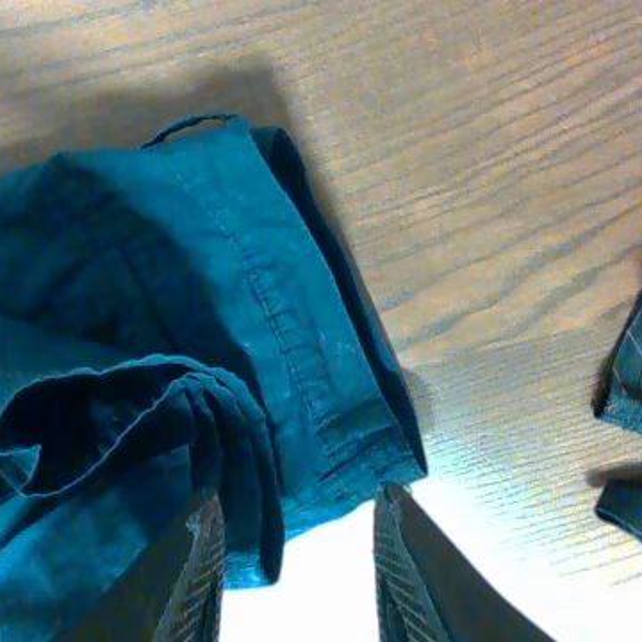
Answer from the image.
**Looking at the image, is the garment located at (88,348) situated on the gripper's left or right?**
It's left for the garment located at (88,348).

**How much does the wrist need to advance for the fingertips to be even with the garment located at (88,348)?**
Around 6.3 inches to go.

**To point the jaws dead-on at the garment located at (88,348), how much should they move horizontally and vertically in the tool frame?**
Move the gripper 3.7 inches to the left and 2.0 inches down.

